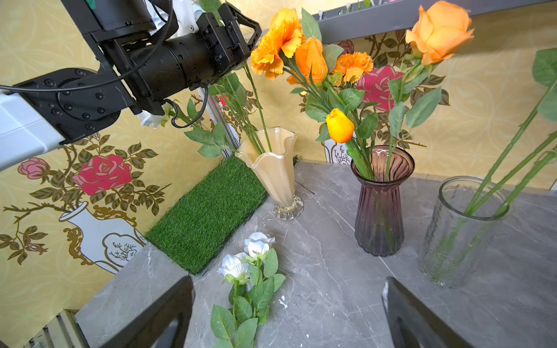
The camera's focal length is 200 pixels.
Query: What 3D move, in the hand's own frame, puts the fingertips on the small yellow tulip at pixel (339,123) (millimetres)?
Result: 69 mm to the right, 29 mm up, 194 mm forward
Query: In this picture, the purple vase at pixel (378,227) is left of the gripper or right?
Result: right
Query: distance from fingertips to the cream-amber vase at pixel (271,166) (millimetres)?
Result: 347 mm
